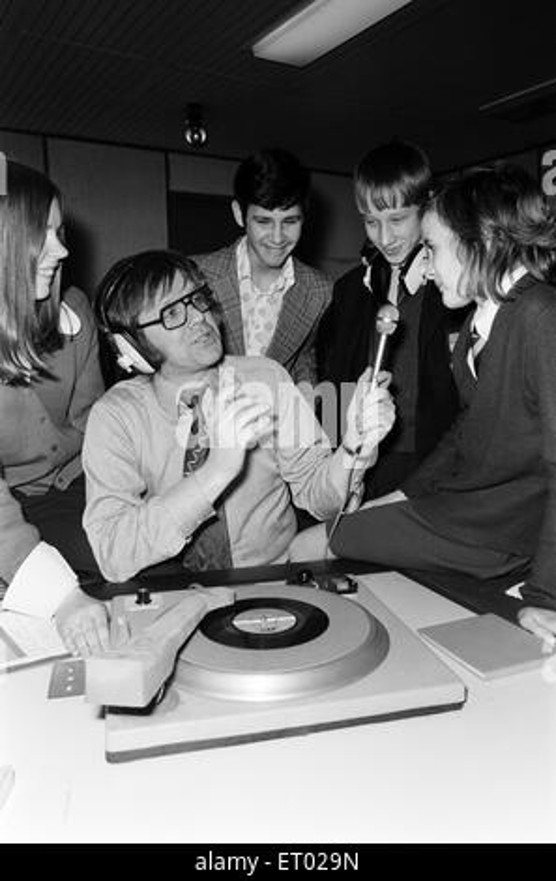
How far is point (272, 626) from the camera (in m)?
0.873
